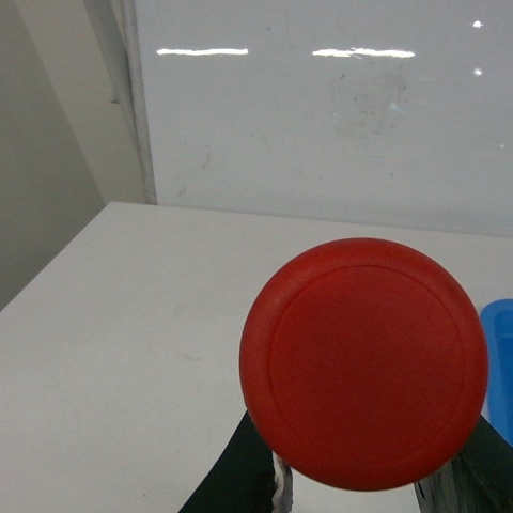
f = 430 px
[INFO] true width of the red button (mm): 37
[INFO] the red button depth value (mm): 63
